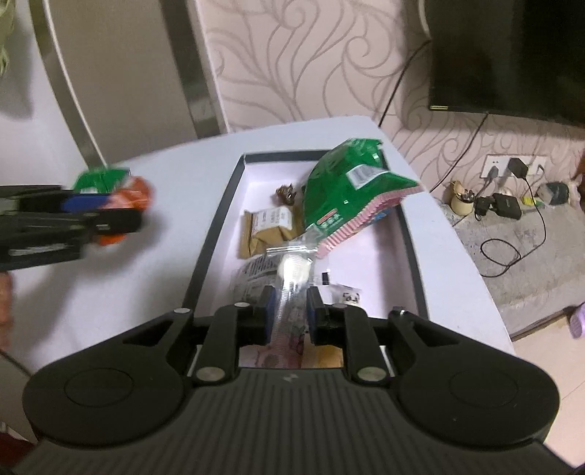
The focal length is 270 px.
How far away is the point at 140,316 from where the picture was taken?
0.731 feet

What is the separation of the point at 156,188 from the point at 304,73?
376 mm

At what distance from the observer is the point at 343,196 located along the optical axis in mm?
214

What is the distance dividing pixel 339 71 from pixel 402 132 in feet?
0.737

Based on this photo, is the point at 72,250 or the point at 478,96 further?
the point at 478,96

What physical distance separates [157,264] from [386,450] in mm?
285

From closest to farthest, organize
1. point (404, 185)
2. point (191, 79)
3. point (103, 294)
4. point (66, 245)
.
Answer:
1. point (66, 245)
2. point (404, 185)
3. point (103, 294)
4. point (191, 79)

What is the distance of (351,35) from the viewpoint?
1.461ft

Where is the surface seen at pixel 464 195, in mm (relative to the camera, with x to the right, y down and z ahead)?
(524, -102, 705)

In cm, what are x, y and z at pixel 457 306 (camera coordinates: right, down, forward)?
(13.9, 6.5, 19.3)

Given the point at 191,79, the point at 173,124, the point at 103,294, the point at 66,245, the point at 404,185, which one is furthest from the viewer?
the point at 173,124

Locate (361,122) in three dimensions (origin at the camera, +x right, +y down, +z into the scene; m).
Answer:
(0.123, -0.188, 0.444)

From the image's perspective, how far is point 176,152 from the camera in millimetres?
453

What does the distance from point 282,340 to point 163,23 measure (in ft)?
1.787

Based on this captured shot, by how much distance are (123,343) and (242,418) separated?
45 millimetres

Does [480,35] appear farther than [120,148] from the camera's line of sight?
No

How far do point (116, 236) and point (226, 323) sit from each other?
112 millimetres

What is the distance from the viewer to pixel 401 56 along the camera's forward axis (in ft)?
1.546

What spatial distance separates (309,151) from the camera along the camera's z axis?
314 mm

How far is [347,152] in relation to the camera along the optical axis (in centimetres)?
23.1

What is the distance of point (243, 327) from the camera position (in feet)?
0.295

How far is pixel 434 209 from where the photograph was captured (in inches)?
10.85

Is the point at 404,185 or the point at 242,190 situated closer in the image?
the point at 404,185
